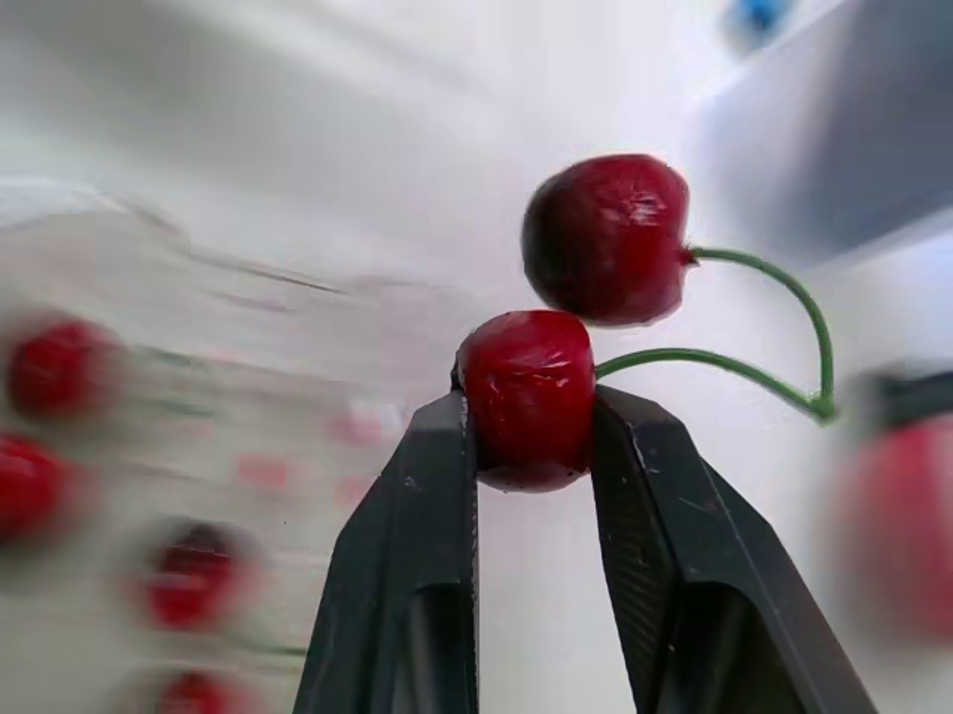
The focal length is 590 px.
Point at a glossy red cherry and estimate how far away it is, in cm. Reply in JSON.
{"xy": [606, 259], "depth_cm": 9.0}
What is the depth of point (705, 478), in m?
0.068
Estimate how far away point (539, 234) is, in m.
0.096
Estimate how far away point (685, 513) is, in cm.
6.4
